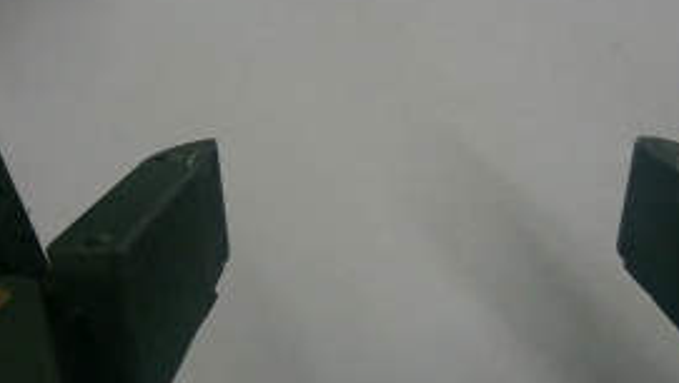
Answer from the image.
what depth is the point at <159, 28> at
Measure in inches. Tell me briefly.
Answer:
I'd say 9.8 inches.
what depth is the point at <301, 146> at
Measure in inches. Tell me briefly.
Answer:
I'd say 7.5 inches.
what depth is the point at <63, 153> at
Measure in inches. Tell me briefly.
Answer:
I'd say 9.4 inches.
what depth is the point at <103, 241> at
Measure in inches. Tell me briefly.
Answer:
I'd say 2.8 inches.
